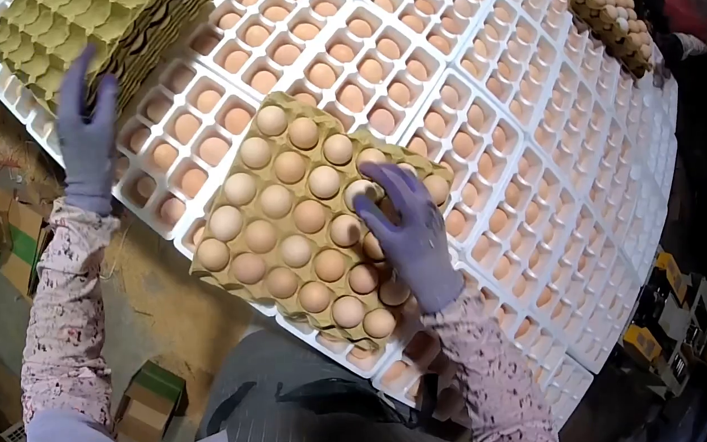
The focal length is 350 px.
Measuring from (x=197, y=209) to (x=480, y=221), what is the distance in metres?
0.437

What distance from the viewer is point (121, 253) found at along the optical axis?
1.198 meters

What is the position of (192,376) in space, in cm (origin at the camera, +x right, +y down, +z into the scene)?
(-65.2, 68.2, 124.3)

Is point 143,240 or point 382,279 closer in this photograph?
point 382,279

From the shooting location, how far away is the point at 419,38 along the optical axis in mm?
509

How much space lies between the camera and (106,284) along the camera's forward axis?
1.193 metres

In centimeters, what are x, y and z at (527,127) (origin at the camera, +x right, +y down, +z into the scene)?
(32.4, -15.9, 55.2)

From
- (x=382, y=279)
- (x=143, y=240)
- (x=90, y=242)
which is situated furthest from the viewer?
(x=143, y=240)

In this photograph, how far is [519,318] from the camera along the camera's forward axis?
56.5cm

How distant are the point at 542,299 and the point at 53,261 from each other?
736mm

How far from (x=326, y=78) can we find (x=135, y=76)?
290mm

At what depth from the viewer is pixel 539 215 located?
58.0 centimetres

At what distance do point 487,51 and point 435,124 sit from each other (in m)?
0.202

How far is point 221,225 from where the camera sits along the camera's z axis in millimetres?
413

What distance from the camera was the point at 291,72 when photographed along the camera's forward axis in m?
0.470

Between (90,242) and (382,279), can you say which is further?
(382,279)

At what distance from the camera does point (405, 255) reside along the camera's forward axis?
0.330 m

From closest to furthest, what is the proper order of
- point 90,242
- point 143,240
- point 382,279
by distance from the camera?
point 90,242 < point 382,279 < point 143,240

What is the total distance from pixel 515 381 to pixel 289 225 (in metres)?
0.343

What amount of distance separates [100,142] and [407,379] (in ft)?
1.820

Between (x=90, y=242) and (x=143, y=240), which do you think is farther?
(x=143, y=240)

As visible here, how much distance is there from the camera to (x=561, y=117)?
58.2 centimetres

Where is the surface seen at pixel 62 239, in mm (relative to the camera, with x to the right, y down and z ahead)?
(-271, 22, 239)
